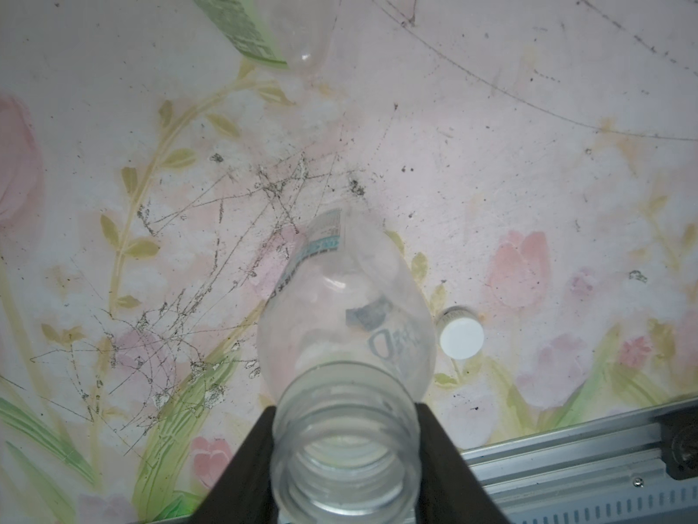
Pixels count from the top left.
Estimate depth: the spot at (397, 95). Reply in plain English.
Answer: From the viewpoint of this photo, the spot at (397, 95) is 21.5 cm away.
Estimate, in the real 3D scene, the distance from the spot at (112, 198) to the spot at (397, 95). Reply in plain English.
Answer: The vector from the spot at (112, 198) to the spot at (397, 95) has a length of 23.7 cm.
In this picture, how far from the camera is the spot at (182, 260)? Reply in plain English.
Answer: Measured from the camera, the spot at (182, 260) is 24.7 cm away.
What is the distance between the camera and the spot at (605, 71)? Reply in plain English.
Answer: Seen from the camera, the spot at (605, 71) lies at a depth of 21.3 cm.
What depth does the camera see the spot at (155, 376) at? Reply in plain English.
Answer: The z-distance from the camera to the spot at (155, 376) is 27.8 cm.
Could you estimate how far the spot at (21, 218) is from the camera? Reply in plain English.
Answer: In camera coordinates, the spot at (21, 218) has a depth of 23.6 cm.
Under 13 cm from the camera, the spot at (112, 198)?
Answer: no
